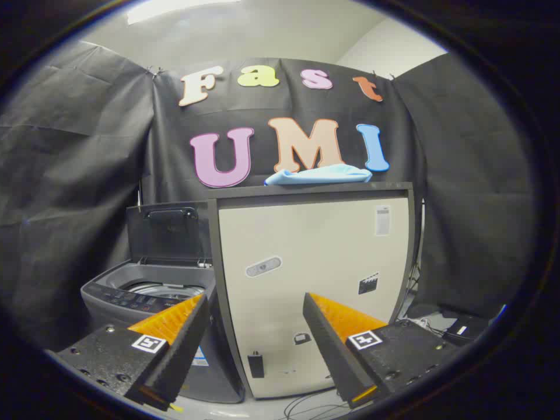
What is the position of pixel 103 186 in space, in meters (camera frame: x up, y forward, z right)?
(0.119, 0.513, -0.694)

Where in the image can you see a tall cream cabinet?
(316,280)

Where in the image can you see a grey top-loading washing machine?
[147, 294]

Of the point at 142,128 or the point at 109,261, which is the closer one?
the point at 109,261

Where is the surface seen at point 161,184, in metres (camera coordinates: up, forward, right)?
(0.146, 0.762, -0.544)

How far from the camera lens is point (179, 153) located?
77.3cm

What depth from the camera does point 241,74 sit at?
2.550ft

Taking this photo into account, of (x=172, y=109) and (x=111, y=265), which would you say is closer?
(x=111, y=265)

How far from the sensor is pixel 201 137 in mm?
772

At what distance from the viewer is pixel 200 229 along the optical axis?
553 millimetres

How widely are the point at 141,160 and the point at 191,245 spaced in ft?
1.874

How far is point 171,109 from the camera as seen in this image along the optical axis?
2.410ft

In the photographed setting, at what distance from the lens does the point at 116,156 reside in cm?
55.8

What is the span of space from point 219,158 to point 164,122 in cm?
39.4

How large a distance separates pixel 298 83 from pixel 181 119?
64.5 centimetres

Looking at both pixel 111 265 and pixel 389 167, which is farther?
pixel 389 167

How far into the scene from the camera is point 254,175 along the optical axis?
79.7cm

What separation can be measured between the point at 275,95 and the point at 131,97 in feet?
2.424

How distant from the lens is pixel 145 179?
28.49 inches
